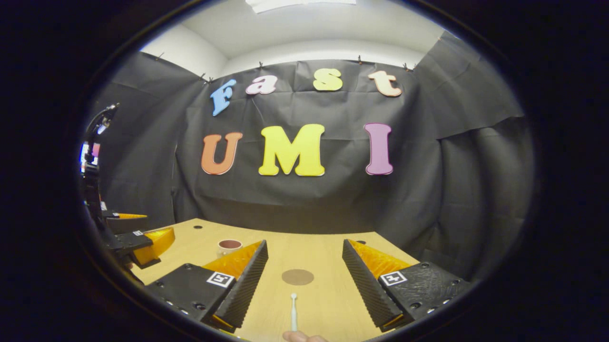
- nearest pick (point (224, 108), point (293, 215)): Point (293, 215).
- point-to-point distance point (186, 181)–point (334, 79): 1353 millimetres.
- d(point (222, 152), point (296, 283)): 906 millimetres.
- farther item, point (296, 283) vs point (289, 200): Point (289, 200).
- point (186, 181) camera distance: 853 millimetres.
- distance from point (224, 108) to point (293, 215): 1005 millimetres.
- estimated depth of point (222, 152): 872 millimetres.
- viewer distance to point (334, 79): 871 millimetres.
